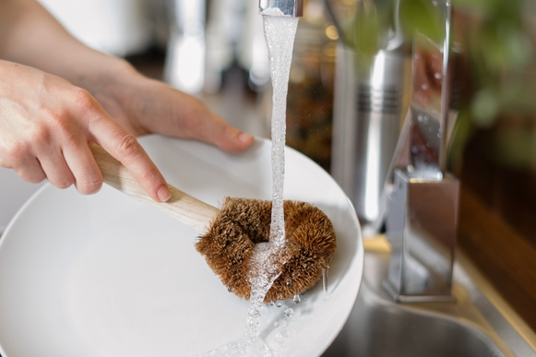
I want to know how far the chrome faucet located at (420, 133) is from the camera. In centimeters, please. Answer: 77.3
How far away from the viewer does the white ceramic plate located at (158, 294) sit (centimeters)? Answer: 79.0
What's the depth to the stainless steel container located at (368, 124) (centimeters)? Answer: 92.2
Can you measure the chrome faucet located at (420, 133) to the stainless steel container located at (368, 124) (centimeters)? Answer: 15.0
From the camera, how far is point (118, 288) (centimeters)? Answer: 79.2
